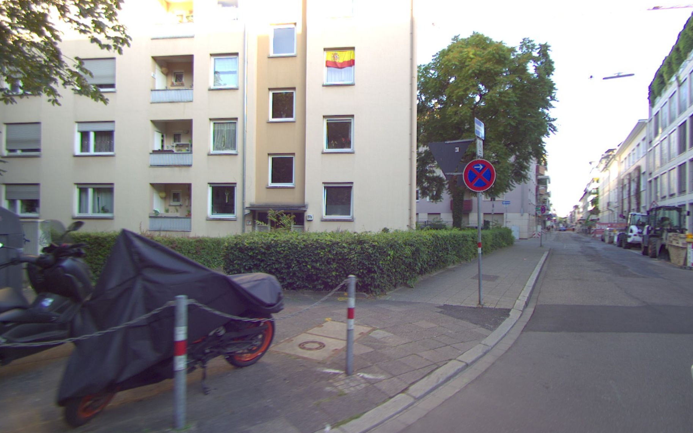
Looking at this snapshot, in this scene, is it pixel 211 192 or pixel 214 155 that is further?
pixel 211 192

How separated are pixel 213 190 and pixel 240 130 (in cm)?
362

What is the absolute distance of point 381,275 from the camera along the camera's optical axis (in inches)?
307

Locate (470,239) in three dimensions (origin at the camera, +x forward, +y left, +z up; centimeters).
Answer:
(1605, -534, -95)

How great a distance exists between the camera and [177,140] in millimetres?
17804

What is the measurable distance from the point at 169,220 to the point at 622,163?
63387mm

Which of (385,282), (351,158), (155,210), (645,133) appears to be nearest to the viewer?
(385,282)

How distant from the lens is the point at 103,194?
17817 millimetres

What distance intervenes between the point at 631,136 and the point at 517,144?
38.0 m

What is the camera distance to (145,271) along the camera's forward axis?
2838 millimetres

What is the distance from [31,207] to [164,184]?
789 cm

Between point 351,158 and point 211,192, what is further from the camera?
point 211,192

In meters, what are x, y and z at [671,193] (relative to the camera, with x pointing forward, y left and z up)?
(31.55, -27.59, 1.84)

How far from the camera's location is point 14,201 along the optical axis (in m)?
17.9

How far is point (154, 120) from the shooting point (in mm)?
17542

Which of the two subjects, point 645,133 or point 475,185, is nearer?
point 475,185

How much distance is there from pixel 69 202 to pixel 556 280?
20.2 m

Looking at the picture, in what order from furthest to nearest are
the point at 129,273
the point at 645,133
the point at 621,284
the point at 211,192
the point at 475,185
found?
the point at 645,133 > the point at 211,192 > the point at 621,284 > the point at 475,185 > the point at 129,273

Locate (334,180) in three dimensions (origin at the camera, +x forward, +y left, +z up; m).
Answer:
(15.93, 0.51, 1.47)

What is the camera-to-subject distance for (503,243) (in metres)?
25.2

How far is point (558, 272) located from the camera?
12.2 meters

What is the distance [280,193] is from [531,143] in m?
15.4

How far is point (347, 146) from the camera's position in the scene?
52.4ft
